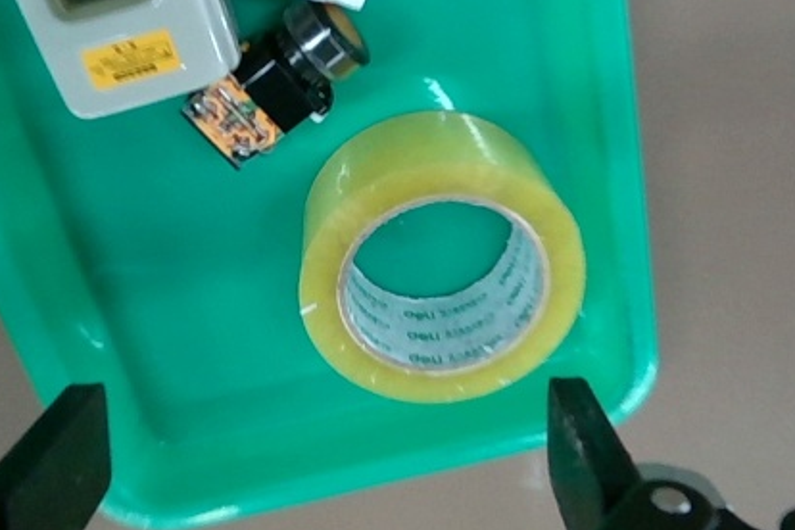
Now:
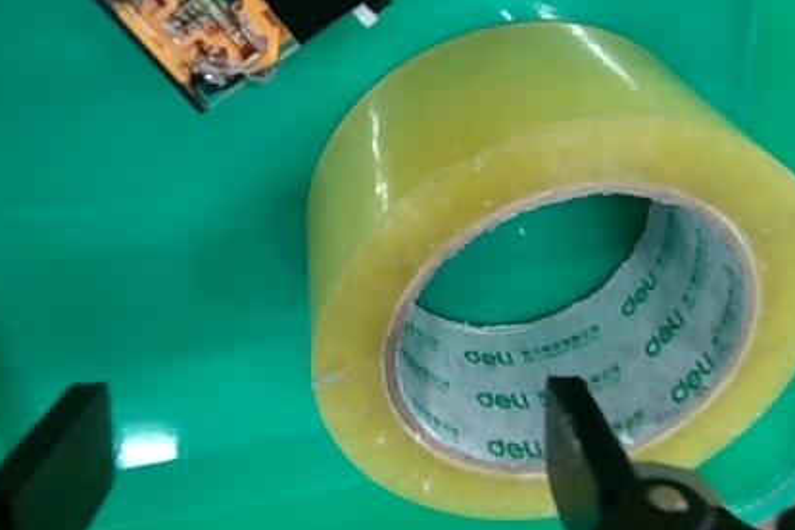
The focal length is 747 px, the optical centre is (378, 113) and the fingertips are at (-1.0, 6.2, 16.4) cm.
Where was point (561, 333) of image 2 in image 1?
[465, 299]
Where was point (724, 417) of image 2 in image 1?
[545, 334]
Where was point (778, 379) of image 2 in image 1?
[570, 307]
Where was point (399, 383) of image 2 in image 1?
[350, 314]
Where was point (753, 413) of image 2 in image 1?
[562, 330]
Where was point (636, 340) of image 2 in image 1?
[503, 297]
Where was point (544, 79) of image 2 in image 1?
[413, 143]
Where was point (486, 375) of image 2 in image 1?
[416, 323]
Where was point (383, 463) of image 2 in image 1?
[345, 363]
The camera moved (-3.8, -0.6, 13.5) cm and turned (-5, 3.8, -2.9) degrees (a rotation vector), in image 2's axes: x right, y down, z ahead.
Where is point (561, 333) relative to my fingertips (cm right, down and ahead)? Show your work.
In image 1: (465, 299)
Lens distortion: small
Without the rotation = (465, 299) rotated by (5, -3.8, 2.9) degrees = (406, 233)
Parallax in x = 406 - 561 = -155 px
Pixels from centre = 406 - 378 = 28 px
Depth = (focal length · move right - pixels from centre · move ahead) / parallax = (747 · (-3.8) - 28 · 13.5) / (-155) = (-2838.6 - 378) / (-155) = -3216.6 / (-155) = 20.8 cm
Right of the camera = (x - centre x) · depth / focal length = (561 - 378) · 20.8 / 747 = 5.1 cm
Down from the camera = (y - centre y) · depth / focal length = (333 - 113) · 20.8 / 747 = 6.1 cm
Offset = (right, down, depth) - fingertips = (5.1, 6.1, 20.8) - (-1.0, 6.2, 16.4) = (6.1, -0.1, 4.4) cm
If I closed now, would that point be between the fingertips? no
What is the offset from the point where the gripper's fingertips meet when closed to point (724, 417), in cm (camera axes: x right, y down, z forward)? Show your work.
In image 1: (545, 334)
Lens distortion: small
Without the rotation = (545, 334) rotated by (5, -3.8, 2.9) degrees = (481, 269)
Parallax in x = 481 - 724 = -243 px
Pixels from centre = 481 - 378 = 103 px
Depth = (focal length · move right - pixels from centre · move ahead) / parallax = (747 · (-3.8) - 103 · 13.5) / (-243) = (-2838.6 - 1390.5) / (-243) = -4229.1 / (-243) = 17.4 cm
Right of the camera ≈ 8.2 cm
Down from the camera ≈ 7.2 cm
Offset = (right, down, depth) - fingertips = (8.2, 7.2, 17.4) - (-1.0, 6.2, 16.4) = (9.2, 1.0, 1.0) cm
If I closed now, would that point be between the fingertips? no
